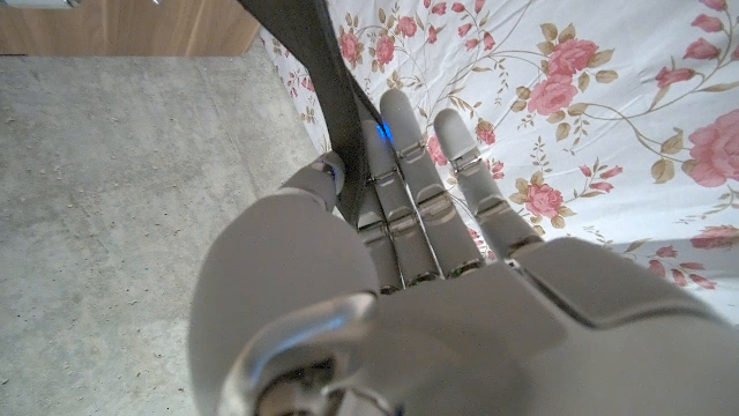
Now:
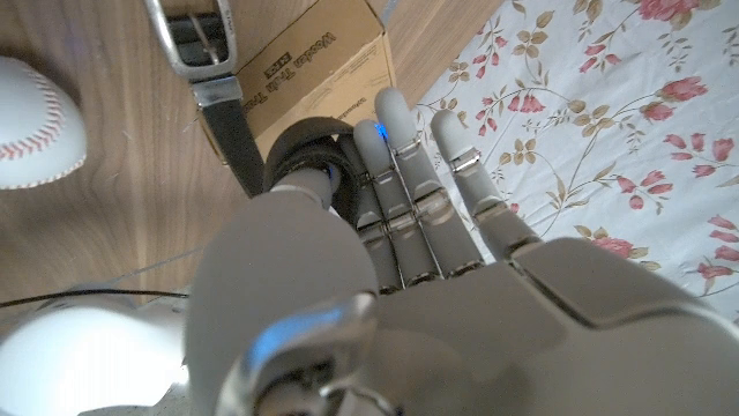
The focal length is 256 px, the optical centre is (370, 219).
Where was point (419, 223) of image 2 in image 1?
moved
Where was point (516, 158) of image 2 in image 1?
out of view
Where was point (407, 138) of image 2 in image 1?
moved
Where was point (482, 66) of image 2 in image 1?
out of view
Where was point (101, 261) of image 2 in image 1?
out of view
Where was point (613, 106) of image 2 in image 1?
out of view
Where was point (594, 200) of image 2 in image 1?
out of view
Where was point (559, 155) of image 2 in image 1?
out of view
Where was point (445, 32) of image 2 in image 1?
out of view
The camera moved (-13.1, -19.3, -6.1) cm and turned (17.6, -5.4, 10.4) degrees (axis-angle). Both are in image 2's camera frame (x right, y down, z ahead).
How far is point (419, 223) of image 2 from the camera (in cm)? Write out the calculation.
In image 1: it moved, so can't triangulate
Estimated depth ≈ 11.1 cm
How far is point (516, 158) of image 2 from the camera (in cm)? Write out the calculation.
In image 1: out of view, so can't triangulate
Estimated depth ≈ 49.4 cm
